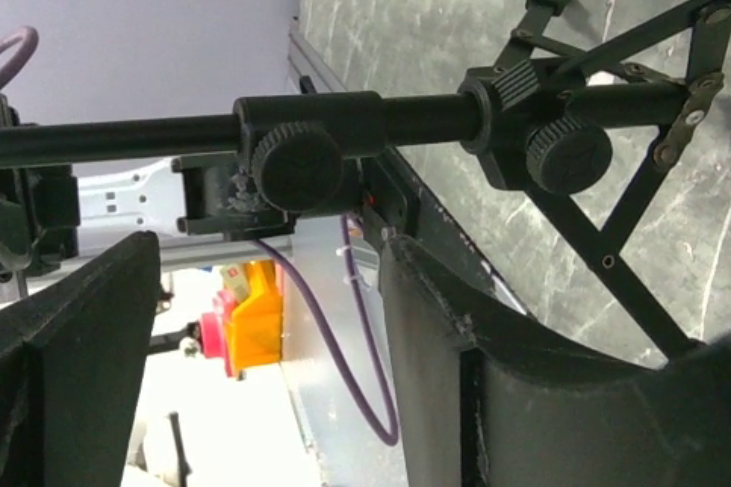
i need the depth for the small ribbed knob at <566, 150> 171 millimetres.
For a two-finger grasp, how wide is the small ribbed knob at <566, 150>? 23 millimetres.
